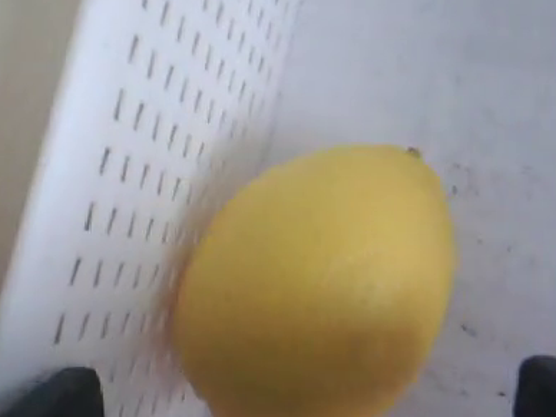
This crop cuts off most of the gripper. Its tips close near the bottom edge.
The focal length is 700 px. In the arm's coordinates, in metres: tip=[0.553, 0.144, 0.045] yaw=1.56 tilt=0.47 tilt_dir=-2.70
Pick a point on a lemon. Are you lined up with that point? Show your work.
Lemon: pixel (317, 288)
Spot straight below the gripper: (322, 401)
Offset right in the picture ≈ -0.001 m
Offset up in the picture ≈ 0.021 m
Picture right, in the arm's axes = (cos(yaw), sin(yaw)) = (cos(1.56), sin(1.56)) = (0.011, 1.000)
Picture up, in the arm's axes = (-sin(yaw), cos(yaw)) = (-1.000, 0.011)
Move = offset right * picture right + offset up * picture up = -0.001 * (0.011, 1.000) + 0.021 * (-1.000, 0.011) = (-0.021, -0.001) m
Target = tip + move = (0.553, 0.144) + (-0.021, -0.001) = (0.532, 0.143) m
Distance to move = sqrt((-0.021)^2 + (-0.001)^2) = 0.021 m
Lined up (within 0.02 m)? 0.021 >= 0.02, so no
